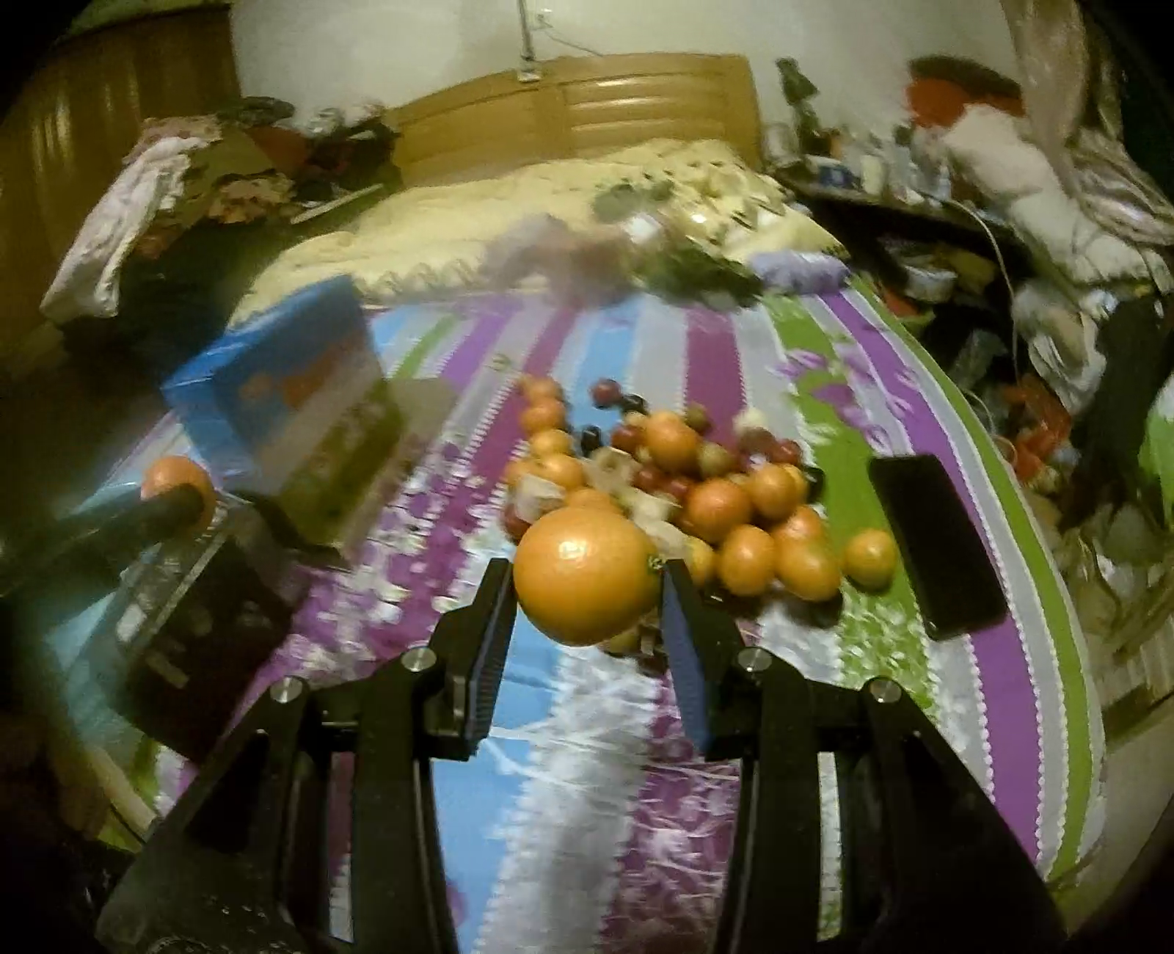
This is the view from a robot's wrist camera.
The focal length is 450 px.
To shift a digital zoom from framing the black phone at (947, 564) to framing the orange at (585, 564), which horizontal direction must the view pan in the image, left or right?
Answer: left
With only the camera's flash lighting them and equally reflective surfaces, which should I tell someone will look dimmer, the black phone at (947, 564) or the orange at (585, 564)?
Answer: the black phone
